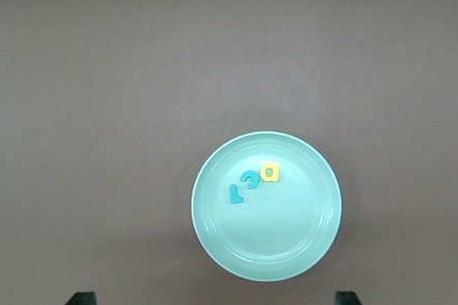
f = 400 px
I'm curious how wide the green plate is. Use millimetres.
roughly 196 millimetres
